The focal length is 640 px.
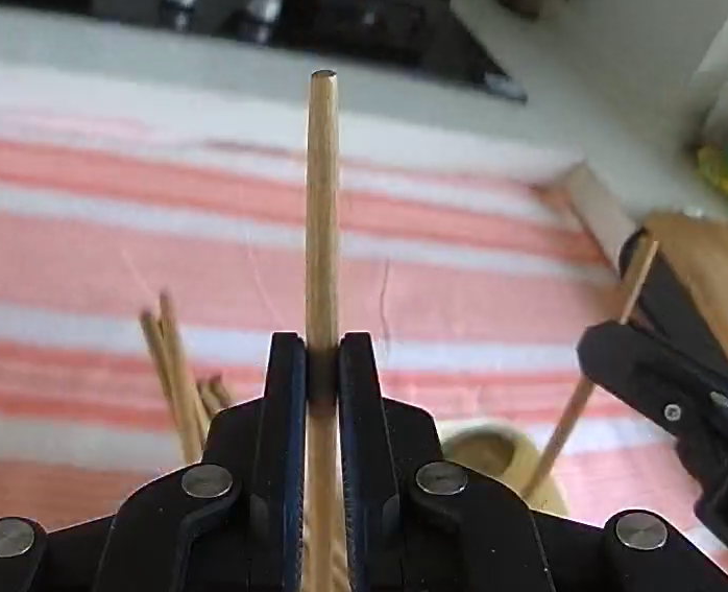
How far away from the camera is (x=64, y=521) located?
297mm

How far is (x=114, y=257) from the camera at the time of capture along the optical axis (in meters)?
0.43

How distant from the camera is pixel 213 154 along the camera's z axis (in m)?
0.54

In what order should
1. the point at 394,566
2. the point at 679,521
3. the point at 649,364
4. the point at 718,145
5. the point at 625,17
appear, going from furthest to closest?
the point at 625,17 → the point at 718,145 → the point at 679,521 → the point at 649,364 → the point at 394,566

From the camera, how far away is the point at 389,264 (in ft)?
1.77

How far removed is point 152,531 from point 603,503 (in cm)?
44.2

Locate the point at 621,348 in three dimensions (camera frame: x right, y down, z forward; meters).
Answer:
(0.076, 0.017, 0.181)

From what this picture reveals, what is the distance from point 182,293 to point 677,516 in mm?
425

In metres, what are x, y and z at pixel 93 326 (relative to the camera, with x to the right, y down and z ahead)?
(-0.170, 0.023, 0.384)

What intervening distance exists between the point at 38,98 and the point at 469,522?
1.648ft

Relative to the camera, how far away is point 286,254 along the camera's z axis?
1.639ft

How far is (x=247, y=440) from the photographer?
0.324 ft

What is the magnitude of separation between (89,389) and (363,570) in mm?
319

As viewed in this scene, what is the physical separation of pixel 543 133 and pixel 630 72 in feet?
1.06

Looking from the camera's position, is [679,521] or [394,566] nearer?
[394,566]

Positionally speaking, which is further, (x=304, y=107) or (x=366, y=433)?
(x=304, y=107)

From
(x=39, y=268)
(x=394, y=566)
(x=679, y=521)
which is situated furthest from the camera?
(x=679, y=521)

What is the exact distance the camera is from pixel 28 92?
449 mm

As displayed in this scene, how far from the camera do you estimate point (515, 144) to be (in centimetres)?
66.7

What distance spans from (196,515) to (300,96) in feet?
1.73

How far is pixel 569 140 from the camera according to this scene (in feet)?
2.39

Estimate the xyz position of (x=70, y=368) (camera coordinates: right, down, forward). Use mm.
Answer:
(-173, 48, 357)

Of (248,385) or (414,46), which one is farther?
(414,46)
